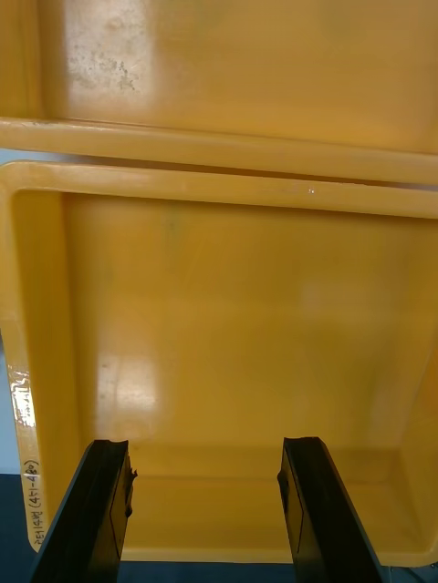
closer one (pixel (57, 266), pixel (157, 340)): pixel (57, 266)
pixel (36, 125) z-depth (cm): 18
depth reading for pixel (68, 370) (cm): 29
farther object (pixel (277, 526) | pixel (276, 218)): pixel (277, 526)
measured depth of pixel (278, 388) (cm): 31
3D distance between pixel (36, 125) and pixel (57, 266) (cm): 10
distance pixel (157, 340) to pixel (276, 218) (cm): 13
